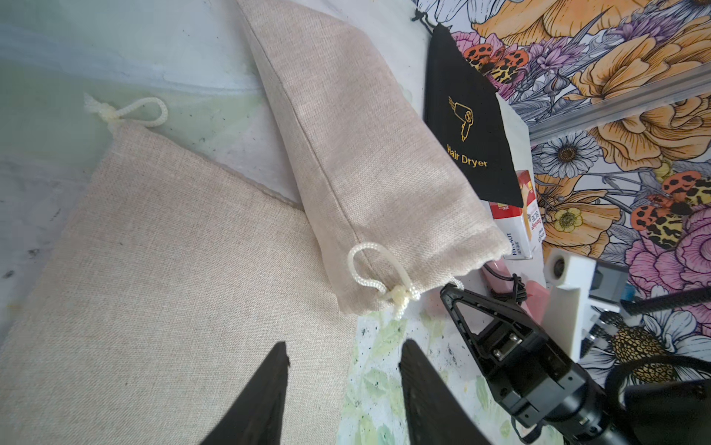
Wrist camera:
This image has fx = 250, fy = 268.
Q: If the black pouch near 463,112 is the target, which direction of camera turn would worsen the aim, right or left?
A: Left
Q: If the image is covered over from the top downward, is the black pouch near 463,112 hidden before the beige pouch near 383,187?
A: Yes
Q: If this image is rotated 90 degrees counterclockwise, would the black pouch near 463,112 end up above or below the gripper?
A: Above
Q: With fake shallow focus locked on the nearest part of the scene, which of the black pouch near 463,112 or the beige pouch near 383,187 would look softer?
A: The black pouch
Q: Applying a synthetic depth-of-field filter focused right near the lens, which would lose more detail, the black pouch near 463,112 or the beige pouch near 383,187?
A: The black pouch
